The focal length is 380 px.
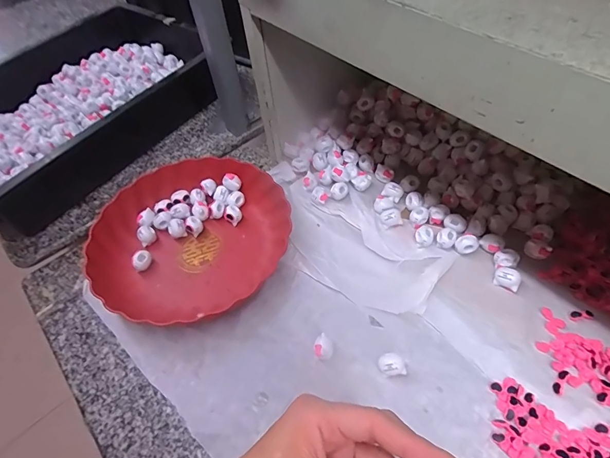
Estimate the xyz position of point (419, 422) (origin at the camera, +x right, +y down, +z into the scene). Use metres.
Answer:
(0.109, 0.184, 0.363)

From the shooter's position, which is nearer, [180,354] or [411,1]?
[411,1]

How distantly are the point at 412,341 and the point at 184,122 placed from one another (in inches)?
20.36

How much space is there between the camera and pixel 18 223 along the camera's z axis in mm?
501

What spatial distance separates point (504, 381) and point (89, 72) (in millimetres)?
791

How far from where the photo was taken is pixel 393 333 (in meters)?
0.42

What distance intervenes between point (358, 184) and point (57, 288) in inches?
16.38

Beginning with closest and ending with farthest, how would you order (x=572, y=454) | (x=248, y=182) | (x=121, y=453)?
1. (x=572, y=454)
2. (x=121, y=453)
3. (x=248, y=182)

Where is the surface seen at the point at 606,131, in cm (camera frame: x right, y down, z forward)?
(16.5, -5.3, 20.9)

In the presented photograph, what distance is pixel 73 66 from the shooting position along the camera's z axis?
70.9cm

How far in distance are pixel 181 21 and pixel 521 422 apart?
799 millimetres

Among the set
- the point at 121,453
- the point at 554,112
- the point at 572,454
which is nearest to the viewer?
the point at 554,112

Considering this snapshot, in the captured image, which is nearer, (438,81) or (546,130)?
(546,130)

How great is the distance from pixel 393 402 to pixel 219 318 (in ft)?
0.68

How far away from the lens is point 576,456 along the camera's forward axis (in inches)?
13.06

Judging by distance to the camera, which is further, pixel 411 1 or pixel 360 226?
pixel 360 226

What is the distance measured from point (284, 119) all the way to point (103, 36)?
486 mm

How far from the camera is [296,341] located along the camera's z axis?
1.379 ft

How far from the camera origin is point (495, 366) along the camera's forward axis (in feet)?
1.27

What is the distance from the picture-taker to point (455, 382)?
38.3 centimetres

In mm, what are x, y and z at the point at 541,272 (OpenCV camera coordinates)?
(268, 49, 431)

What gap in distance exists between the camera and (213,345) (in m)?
0.42

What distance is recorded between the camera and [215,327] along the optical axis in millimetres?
432
